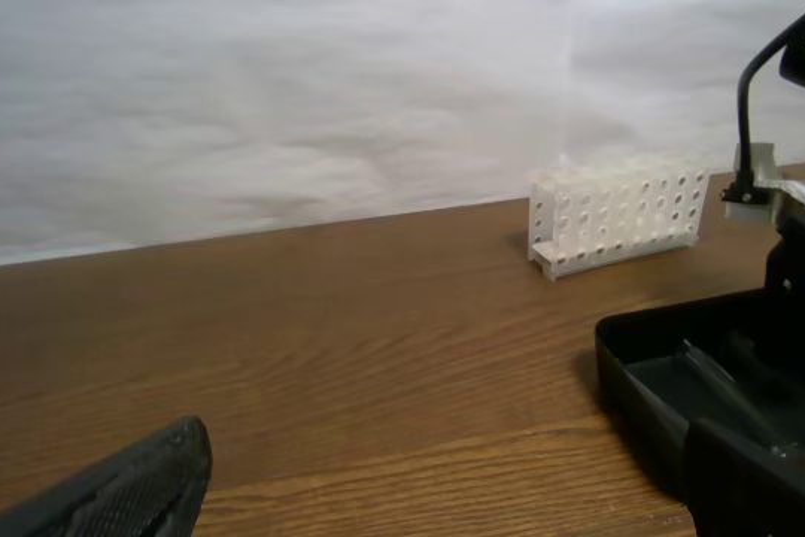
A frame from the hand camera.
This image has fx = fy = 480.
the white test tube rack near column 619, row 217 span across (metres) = 0.099
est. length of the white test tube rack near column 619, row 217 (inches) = 7.3
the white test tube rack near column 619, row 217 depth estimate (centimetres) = 48.0
